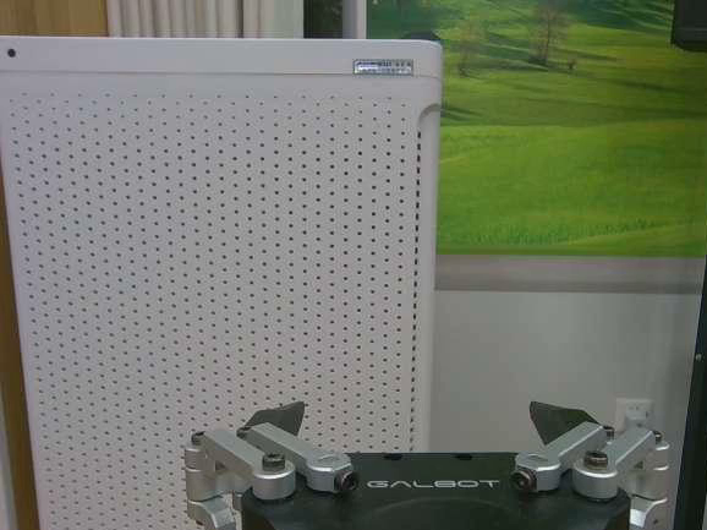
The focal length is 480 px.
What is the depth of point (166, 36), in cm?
90.9
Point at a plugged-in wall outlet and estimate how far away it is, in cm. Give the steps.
Pixel: (634, 410)
Opposite edges: (615, 414), (651, 414)
Size in the image = 651 − 615 = 36 px
Real size ≈ 8.5 cm
Depth = focal length × real size ÷ size in the image = 480 × 8.5 ÷ 36 = 113.3 cm
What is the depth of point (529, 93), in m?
1.053
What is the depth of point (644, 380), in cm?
115.0
